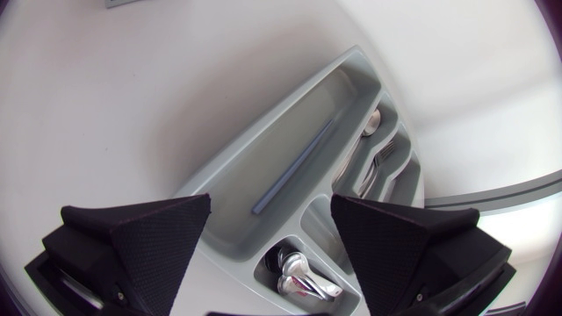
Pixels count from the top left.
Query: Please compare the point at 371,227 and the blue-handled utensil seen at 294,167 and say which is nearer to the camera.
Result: the point at 371,227
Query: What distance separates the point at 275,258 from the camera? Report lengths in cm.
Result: 18.1 cm
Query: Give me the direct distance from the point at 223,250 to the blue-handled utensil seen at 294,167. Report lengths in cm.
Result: 12.3 cm
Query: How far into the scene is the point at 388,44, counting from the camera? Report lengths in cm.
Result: 44.9 cm
